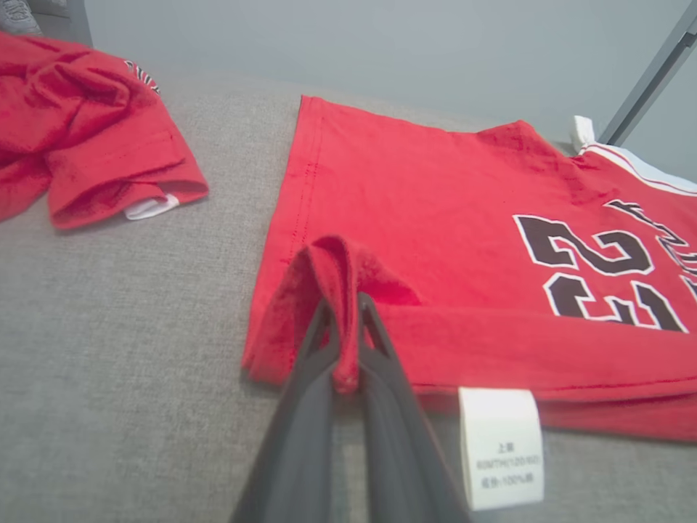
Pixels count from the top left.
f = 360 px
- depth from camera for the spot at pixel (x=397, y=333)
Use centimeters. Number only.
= 11.9
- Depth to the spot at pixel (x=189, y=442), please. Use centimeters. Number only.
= 11.5
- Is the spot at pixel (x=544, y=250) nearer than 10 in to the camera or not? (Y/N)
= Y
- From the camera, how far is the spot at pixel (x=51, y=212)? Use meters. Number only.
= 0.151
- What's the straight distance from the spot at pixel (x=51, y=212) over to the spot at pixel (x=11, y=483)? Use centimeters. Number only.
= 10.4
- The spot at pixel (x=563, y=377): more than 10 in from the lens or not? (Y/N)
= N
